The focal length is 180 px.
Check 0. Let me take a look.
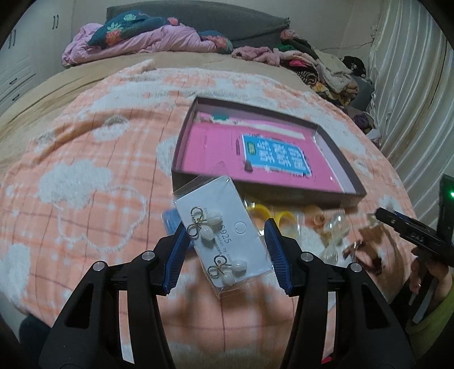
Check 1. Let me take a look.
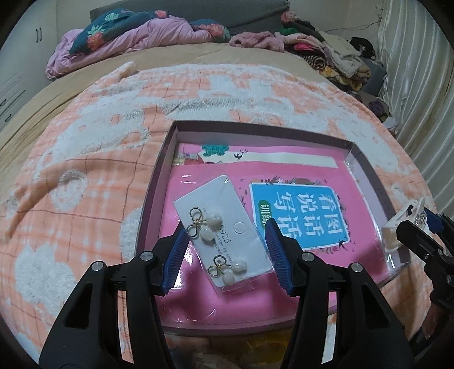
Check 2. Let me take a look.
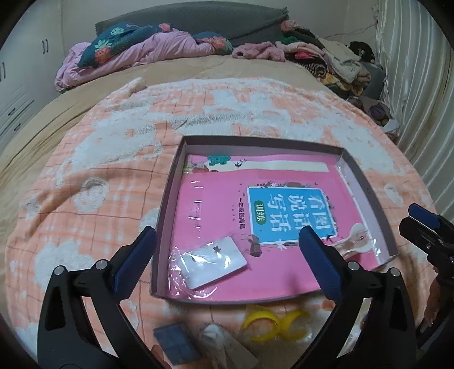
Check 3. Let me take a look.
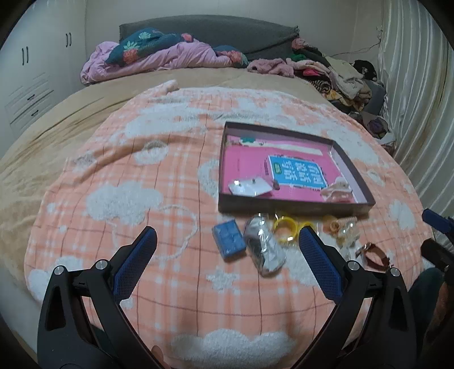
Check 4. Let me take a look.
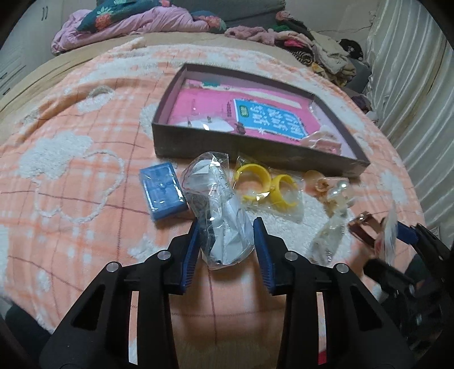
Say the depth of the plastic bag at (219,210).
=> 10.5 cm.
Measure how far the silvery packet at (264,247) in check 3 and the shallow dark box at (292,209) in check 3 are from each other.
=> 8.1 cm.
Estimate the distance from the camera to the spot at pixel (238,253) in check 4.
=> 9.7 cm.
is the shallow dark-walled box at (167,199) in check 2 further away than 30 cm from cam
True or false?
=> False.
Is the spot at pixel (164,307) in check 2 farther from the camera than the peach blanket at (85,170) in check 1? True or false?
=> False.
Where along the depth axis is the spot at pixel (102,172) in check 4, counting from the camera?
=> 14.4 cm.
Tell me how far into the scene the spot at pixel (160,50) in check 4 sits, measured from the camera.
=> 45.5 cm.
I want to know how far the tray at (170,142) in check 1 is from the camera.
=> 20.4 cm.
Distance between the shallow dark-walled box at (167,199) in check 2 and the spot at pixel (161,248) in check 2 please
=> 5.9 cm.
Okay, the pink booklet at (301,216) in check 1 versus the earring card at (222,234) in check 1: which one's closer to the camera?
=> The earring card.
